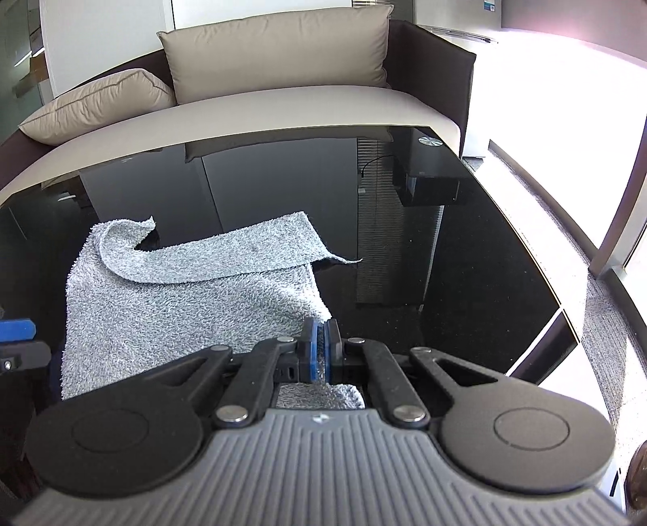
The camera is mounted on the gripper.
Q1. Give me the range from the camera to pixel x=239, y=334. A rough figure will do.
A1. 18 cm

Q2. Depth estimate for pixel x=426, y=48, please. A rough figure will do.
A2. 78 cm

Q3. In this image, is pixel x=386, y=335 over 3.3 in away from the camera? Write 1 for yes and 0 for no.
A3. 1

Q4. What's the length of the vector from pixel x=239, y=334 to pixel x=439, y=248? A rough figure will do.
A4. 17 cm

